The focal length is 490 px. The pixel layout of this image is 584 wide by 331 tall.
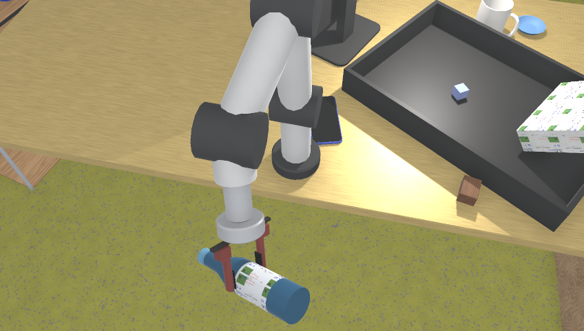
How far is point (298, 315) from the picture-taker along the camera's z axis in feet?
2.510

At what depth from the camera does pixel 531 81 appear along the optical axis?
129.7cm

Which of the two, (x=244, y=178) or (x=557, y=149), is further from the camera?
(x=557, y=149)

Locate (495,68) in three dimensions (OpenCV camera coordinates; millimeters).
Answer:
(554, -263, 1327)

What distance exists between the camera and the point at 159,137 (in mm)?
1194

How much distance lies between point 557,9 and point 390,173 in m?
0.837

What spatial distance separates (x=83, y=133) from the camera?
47.36 inches

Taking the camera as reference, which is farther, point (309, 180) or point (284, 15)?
point (309, 180)

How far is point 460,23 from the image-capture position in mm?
1367

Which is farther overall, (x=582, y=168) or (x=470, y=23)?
(x=470, y=23)

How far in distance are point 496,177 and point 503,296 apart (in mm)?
1033

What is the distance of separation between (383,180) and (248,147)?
0.513 meters

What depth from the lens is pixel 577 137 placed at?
1.032 meters

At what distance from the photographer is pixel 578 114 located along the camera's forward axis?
3.513ft

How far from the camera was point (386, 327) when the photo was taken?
1.827 metres

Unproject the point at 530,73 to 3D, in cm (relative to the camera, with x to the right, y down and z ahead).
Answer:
(63.6, -24.5, 129.9)

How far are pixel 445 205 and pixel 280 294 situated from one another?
0.497 metres

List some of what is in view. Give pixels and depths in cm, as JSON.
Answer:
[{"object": "bowl", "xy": [531, 25], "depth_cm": 143.3}, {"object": "mug", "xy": [496, 16], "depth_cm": 131.5}, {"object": "cube", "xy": [460, 91], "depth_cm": 123.9}, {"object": "bottle", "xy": [263, 287], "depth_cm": 76.9}]
